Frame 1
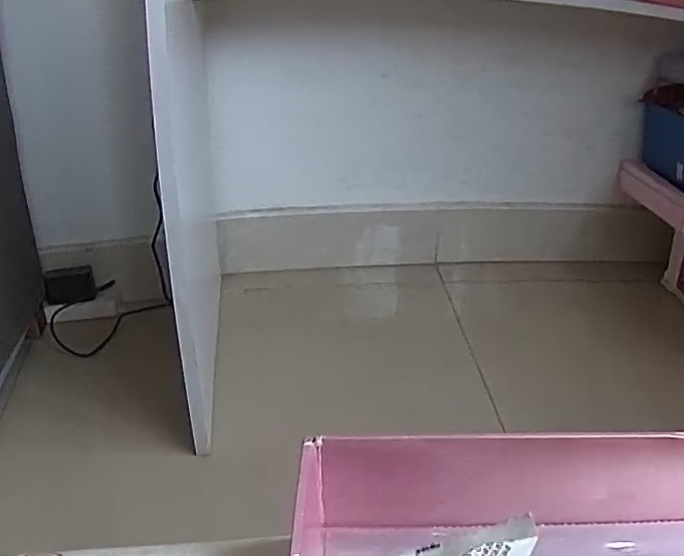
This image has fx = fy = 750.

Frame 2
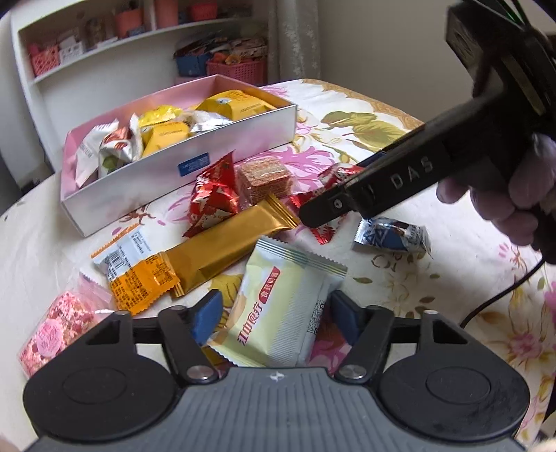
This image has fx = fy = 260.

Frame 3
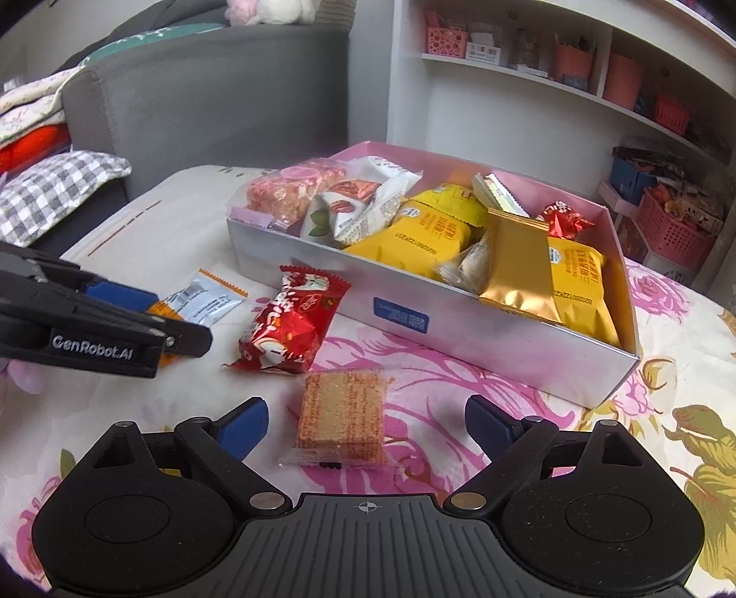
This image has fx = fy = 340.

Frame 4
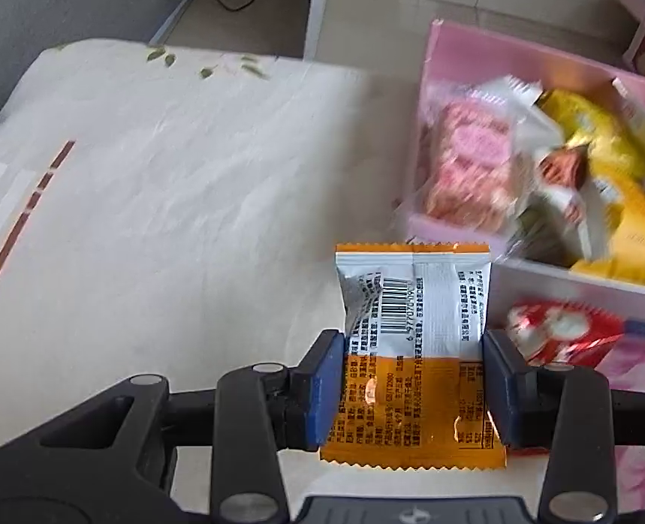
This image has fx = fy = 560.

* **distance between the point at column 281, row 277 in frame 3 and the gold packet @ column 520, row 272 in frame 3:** 14 cm
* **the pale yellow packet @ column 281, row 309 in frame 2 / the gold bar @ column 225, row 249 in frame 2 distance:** 6 cm
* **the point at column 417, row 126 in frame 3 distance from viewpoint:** 88 cm
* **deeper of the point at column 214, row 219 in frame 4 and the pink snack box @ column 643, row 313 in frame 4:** the point at column 214, row 219 in frame 4
